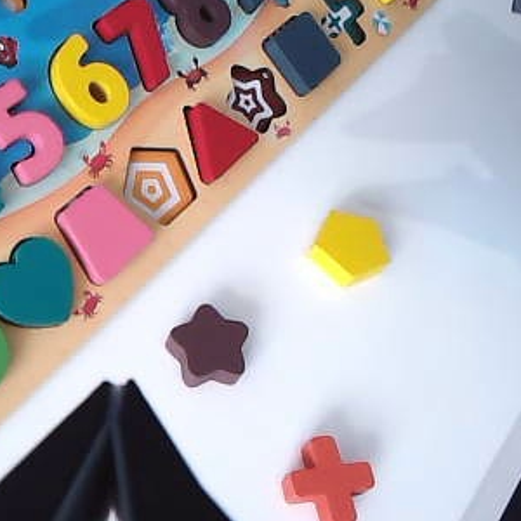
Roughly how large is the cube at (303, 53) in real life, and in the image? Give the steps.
Actual span ≈ 3.4 cm
Opposite edges: (282, 24), (322, 79)
Apparent span = √((322 − 282)² + (79 − 24)²) = 68 px
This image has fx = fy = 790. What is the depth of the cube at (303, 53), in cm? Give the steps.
Depth = focal length × actual span ÷ apparent span = 790 × 3.4 ÷ 68 = 39.5 cm
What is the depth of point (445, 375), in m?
0.351
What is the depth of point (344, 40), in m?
0.425
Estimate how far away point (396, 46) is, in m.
0.446
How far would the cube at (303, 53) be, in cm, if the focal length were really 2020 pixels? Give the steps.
Depth = focal length × actual span ÷ apparent span = 2020 × 3.4 ÷ 68 = 101.0 cm
